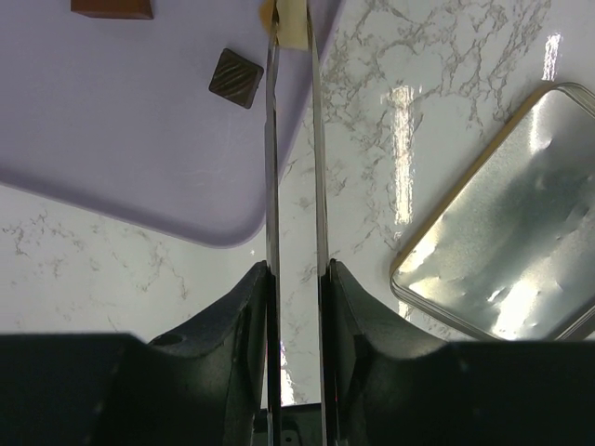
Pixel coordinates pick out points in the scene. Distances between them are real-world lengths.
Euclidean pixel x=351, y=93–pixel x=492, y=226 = 0.146 metres
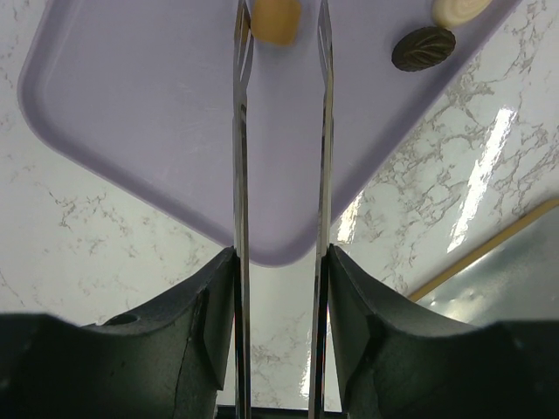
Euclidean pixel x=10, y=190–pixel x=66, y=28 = 0.126 metres
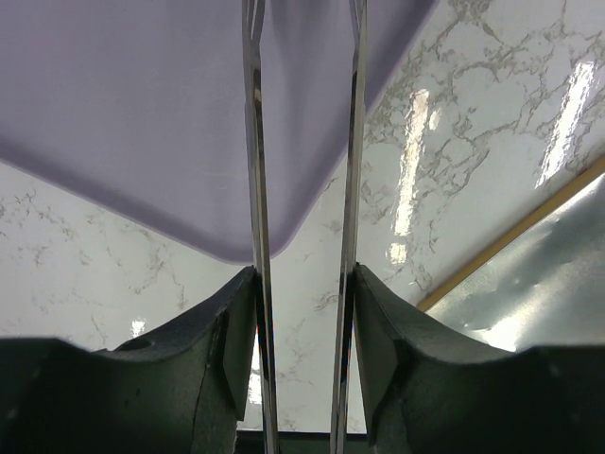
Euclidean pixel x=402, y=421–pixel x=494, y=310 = 0.224 metres
